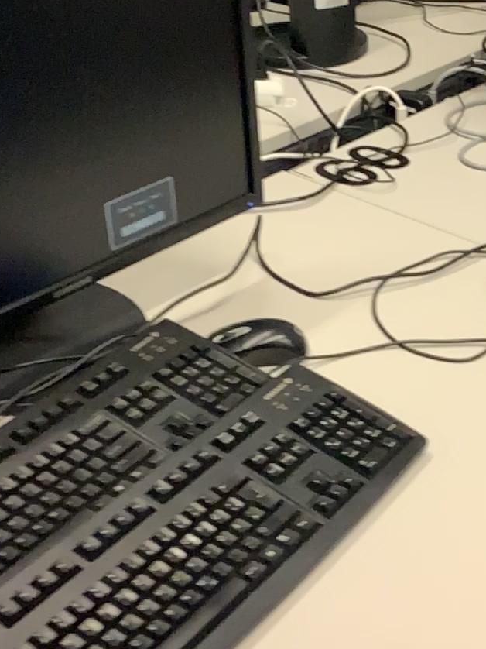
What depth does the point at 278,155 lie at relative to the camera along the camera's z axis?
1.83 meters

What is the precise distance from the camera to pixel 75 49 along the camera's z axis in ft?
3.94

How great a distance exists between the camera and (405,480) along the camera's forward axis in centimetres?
115

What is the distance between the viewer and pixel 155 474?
1112 millimetres

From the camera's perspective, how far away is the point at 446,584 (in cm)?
103

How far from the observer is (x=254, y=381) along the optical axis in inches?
48.2

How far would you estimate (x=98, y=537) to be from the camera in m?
1.04

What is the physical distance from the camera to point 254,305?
1.42 m

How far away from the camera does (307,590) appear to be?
1.03 metres
